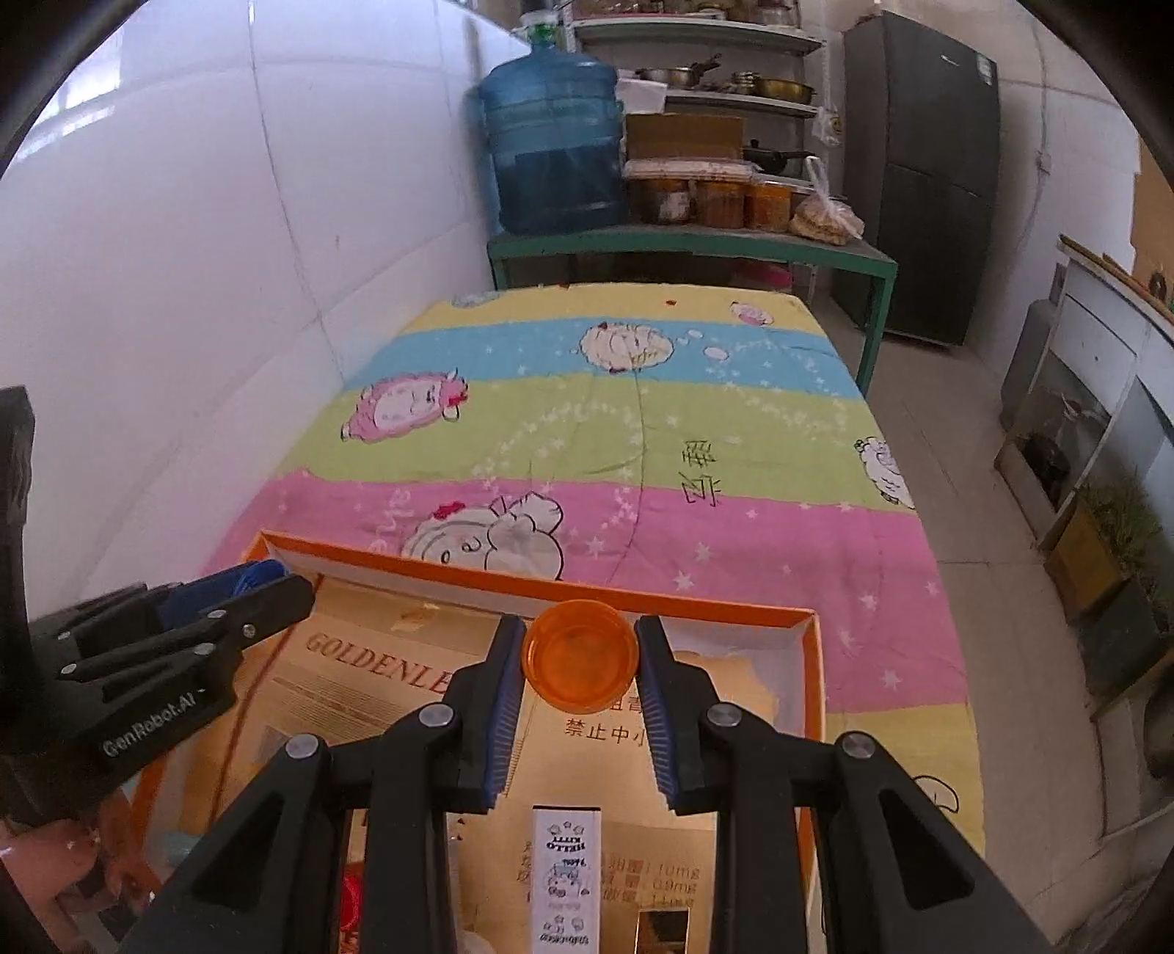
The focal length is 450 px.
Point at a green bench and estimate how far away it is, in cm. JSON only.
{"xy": [690, 246], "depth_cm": 71.1}
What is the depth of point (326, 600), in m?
0.226
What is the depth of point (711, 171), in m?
0.654
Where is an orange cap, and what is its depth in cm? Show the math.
Position in the image: (580, 655)
Opposite edges: (580, 599), (580, 715)
Apparent size = 715 - 599 = 116 px
Physical size ≈ 3.1 cm
Depth = focal length · physical size / apparent size = 450 · 3.1 / 116 = 12.0 cm
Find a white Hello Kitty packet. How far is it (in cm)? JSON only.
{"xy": [563, 874], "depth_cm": 12.1}
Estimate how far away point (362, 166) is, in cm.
36.9
